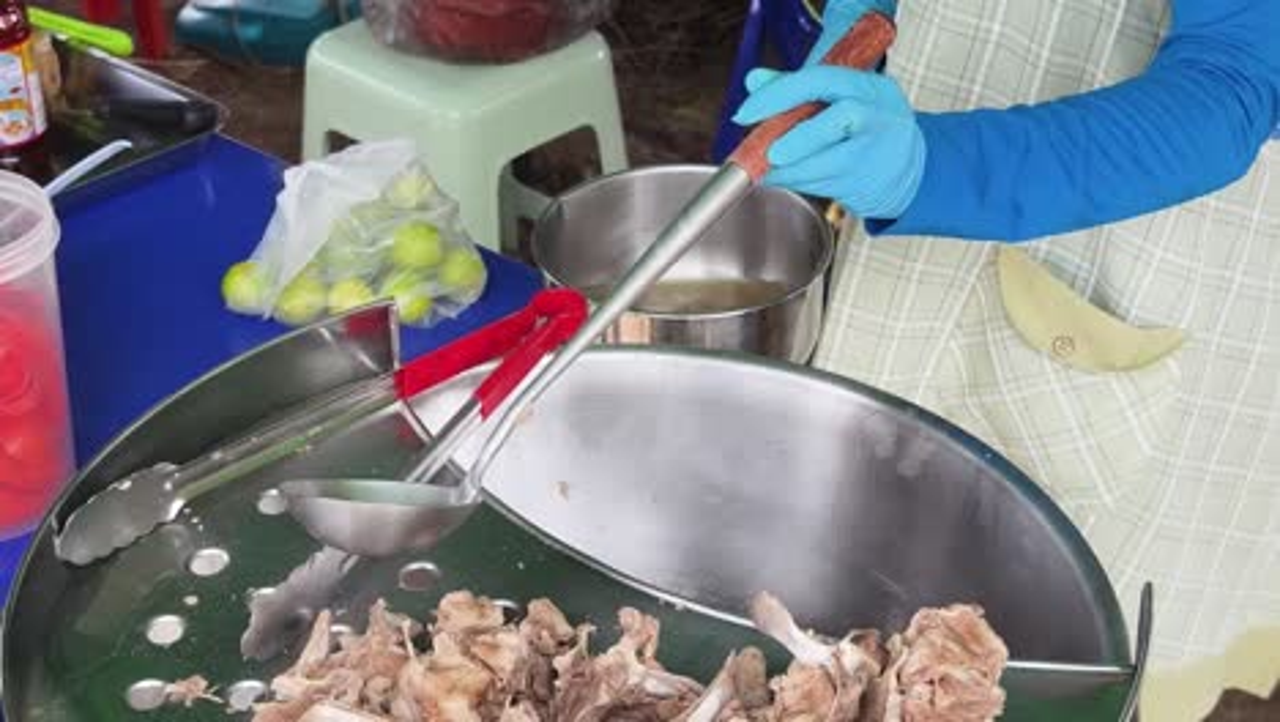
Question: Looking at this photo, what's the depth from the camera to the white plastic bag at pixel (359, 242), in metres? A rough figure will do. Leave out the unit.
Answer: 1.8

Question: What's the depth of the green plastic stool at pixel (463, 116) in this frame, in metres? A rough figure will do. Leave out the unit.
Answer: 2.4

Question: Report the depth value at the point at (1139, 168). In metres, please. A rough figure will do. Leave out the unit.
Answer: 1.5

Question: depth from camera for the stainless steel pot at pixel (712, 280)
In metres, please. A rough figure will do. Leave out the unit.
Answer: 2.0

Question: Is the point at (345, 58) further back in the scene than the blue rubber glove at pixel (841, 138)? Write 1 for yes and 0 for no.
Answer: 1

